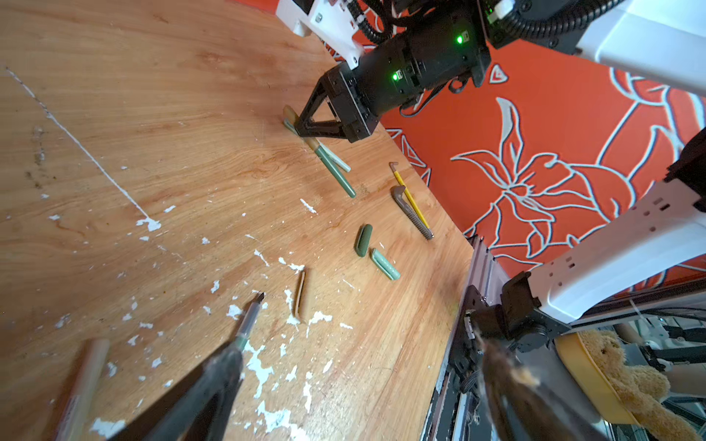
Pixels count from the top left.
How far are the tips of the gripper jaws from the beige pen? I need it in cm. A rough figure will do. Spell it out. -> Nineteen centimetres
